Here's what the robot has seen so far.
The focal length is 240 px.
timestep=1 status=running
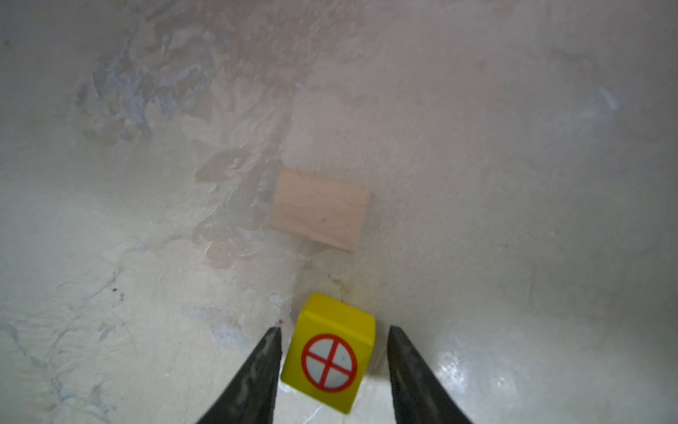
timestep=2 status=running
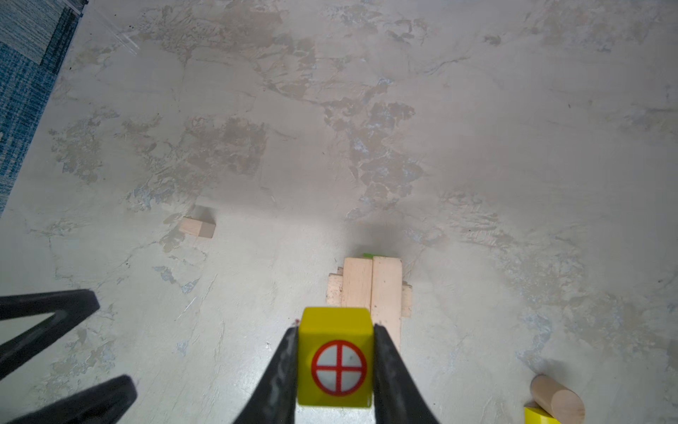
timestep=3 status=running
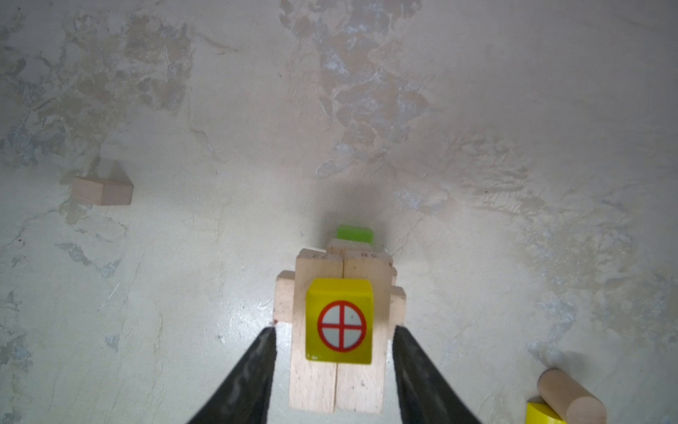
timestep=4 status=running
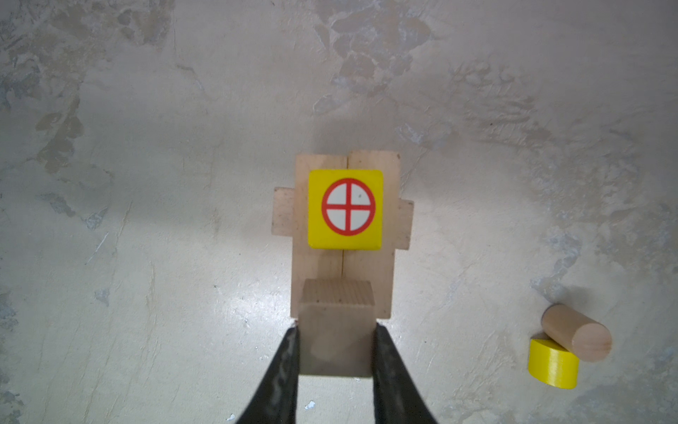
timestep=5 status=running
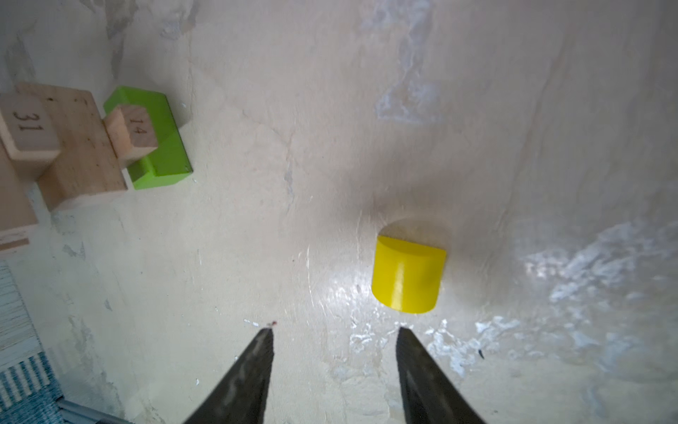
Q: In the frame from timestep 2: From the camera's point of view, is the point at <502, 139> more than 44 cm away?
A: No
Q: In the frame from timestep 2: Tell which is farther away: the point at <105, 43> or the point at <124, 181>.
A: The point at <105, 43>
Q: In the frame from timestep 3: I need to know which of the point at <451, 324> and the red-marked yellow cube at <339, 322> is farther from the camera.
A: The point at <451, 324>
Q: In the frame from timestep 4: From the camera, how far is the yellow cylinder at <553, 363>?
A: 19.8 cm
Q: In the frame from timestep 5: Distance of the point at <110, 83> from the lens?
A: 21.0 cm
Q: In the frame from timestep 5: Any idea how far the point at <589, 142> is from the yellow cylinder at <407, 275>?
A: 8.6 cm
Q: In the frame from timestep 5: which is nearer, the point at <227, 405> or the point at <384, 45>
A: The point at <227, 405>
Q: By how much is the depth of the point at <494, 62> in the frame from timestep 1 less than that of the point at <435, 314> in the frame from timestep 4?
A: 12.6 cm
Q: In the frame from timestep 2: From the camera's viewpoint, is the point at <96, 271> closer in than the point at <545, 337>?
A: No
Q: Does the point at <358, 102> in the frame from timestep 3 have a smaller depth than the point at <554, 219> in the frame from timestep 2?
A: Yes
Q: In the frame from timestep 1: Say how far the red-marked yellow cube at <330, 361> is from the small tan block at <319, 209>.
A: 5.3 cm
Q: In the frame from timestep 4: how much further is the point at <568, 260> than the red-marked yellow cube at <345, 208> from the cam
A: 11.4 cm
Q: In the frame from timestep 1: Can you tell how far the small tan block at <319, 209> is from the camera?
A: 7.5 cm
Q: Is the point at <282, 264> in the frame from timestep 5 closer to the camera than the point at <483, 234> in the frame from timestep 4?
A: Yes
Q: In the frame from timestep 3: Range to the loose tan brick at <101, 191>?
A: 21.1 cm
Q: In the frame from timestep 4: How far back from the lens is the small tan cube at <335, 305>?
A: 8.7 cm
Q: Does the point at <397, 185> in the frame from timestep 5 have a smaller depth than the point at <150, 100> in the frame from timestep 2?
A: Yes
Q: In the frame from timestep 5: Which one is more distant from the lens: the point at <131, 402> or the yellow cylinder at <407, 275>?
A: The point at <131, 402>
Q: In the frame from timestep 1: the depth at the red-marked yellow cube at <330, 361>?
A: 8.6 cm
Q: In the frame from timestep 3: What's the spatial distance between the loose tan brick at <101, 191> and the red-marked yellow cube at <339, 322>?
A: 24.2 cm
